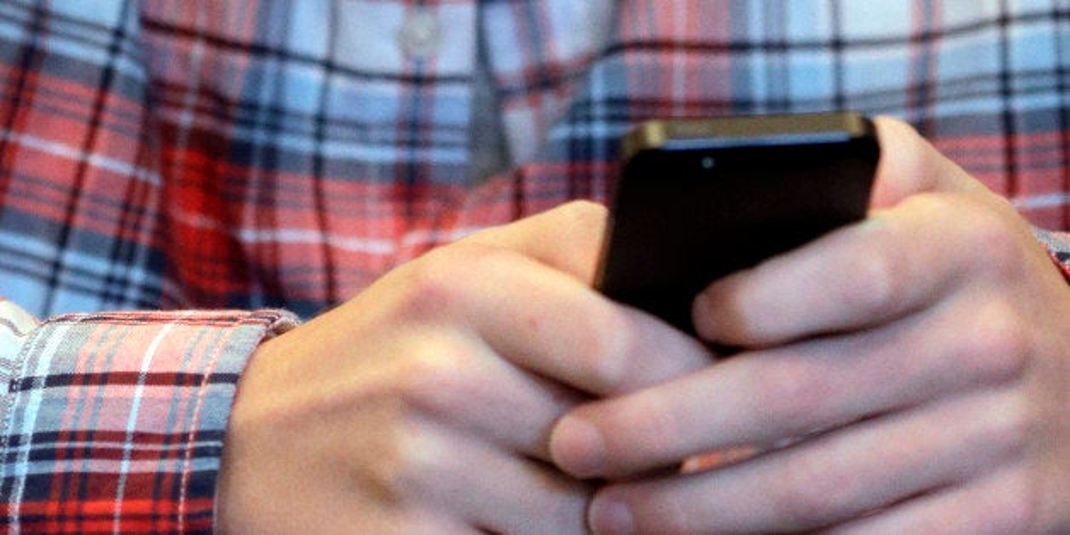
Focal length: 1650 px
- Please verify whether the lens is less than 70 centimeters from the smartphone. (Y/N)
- Y.
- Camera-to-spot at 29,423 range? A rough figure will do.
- ~45 centimeters.
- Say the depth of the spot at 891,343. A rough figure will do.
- ~39 centimeters.
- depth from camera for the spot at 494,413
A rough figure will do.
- ~40 centimeters.
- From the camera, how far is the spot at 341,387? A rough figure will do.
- ~42 centimeters.
